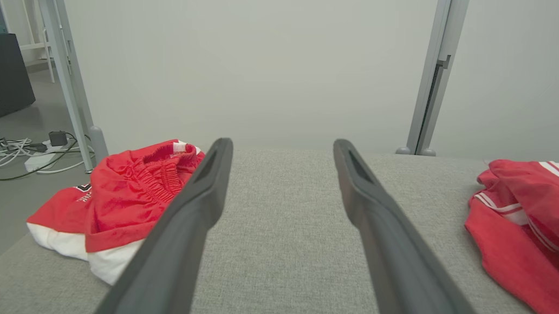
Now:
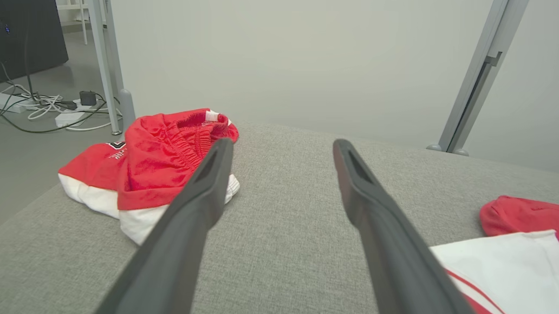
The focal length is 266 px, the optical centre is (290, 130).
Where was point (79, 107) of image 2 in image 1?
[49, 148]
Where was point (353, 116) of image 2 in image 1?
[324, 128]
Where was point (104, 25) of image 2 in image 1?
[69, 61]
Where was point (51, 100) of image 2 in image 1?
[19, 145]
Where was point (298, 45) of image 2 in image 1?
[263, 67]
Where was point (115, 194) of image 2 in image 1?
[83, 237]
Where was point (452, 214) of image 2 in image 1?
[411, 214]
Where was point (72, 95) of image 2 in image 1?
[41, 136]
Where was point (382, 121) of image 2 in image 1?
[352, 130]
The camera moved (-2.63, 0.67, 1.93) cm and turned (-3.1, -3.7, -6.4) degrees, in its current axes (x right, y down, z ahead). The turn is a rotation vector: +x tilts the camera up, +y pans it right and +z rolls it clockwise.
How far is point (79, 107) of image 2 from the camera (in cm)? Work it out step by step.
In image 1: (49, 148)
Lens distortion: too large to triangulate
Depth by eye ~ 116.0 cm
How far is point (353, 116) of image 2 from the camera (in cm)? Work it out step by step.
In image 1: (324, 128)
Lens distortion: small
With the camera's turn undone = (324, 128) rotated by (3.1, 3.7, 6.4) degrees = (342, 118)
Disparity in x = 342 - 353 = -11 px
Pixels from centre = 342 - 290 = 52 px
Depth = (focal length * move right - pixels from centre * move ahead) / disparity = (266 * (-2.63) - 52 * 1.93) / (-11) = (-699.58 - 100.36) / (-11) = -799.94 / (-11) = 72.7 cm
